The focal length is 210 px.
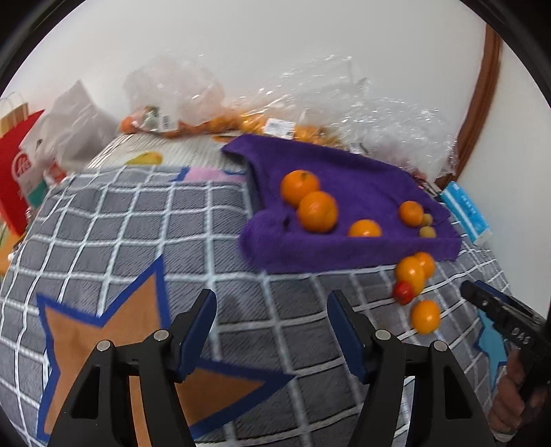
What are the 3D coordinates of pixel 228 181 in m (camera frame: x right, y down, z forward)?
(-0.051, -0.068, 0.240)

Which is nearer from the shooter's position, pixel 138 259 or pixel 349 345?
pixel 349 345

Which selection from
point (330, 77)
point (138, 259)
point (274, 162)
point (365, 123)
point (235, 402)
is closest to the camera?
point (235, 402)

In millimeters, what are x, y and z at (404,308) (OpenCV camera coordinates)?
(130, 68, 170)

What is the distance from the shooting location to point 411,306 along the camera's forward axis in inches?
6.80

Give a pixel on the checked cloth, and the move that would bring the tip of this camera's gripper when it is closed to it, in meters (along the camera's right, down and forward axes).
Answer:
(137, 220), offset (-0.128, -0.053, 0.041)

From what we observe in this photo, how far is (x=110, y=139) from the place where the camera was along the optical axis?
351 millimetres

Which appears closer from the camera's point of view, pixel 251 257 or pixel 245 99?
pixel 251 257

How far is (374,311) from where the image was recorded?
161 mm

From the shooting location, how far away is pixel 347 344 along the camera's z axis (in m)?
0.080

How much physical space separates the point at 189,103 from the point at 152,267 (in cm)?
26.5

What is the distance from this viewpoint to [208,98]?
27.4 cm

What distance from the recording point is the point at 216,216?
0.635 feet

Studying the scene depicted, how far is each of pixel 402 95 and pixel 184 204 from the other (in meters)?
0.596

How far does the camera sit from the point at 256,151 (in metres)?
0.276

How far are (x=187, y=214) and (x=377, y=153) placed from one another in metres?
0.390

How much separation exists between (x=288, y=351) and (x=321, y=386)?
0.110 ft

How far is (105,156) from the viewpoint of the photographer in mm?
238
